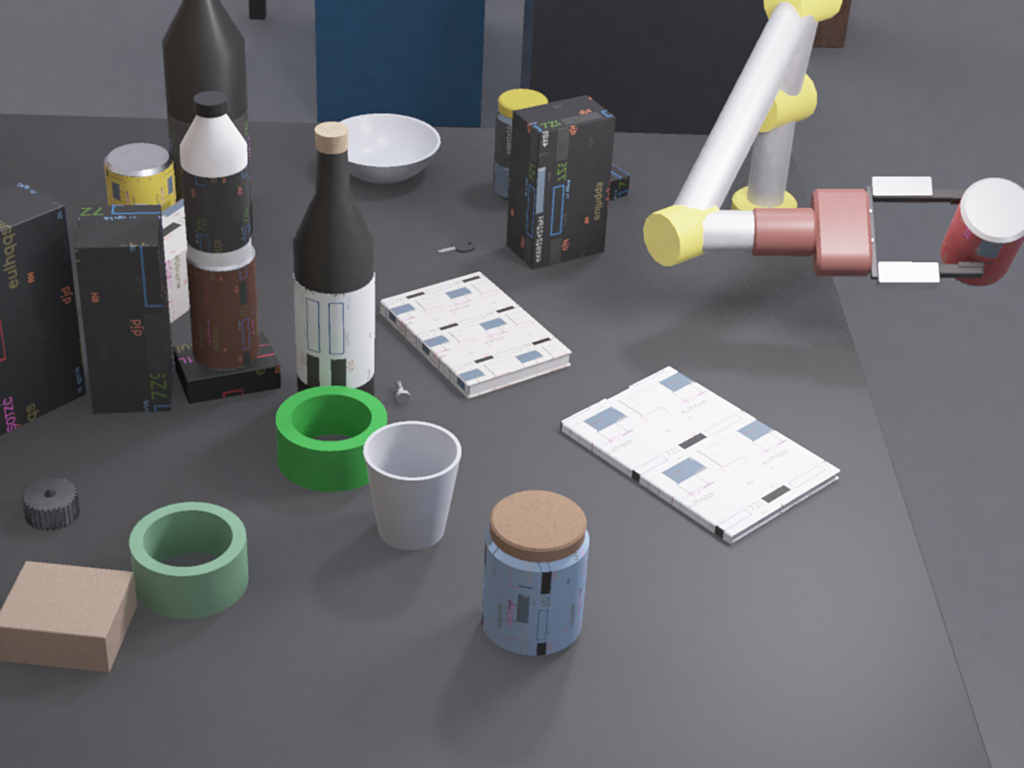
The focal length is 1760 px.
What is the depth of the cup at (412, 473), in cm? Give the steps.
True size ~ 11.4 cm
Endpoints: (412, 422), (412, 549)
Apparent size = 549 - 422 = 127 px
Distance = focal length * true size / apparent size = 1760 * 11.4 / 127 = 158.0 cm
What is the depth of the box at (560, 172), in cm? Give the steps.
True size ~ 18.3 cm
Endpoints: (556, 263), (564, 100)
Apparent size = sqrt((564 - 556)**2 + (263 - 100)**2) = 163 px
Distance = focal length * true size / apparent size = 1760 * 18.3 / 163 = 197.6 cm
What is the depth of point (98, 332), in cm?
167.2
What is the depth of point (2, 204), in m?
1.624
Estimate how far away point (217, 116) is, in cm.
160.2
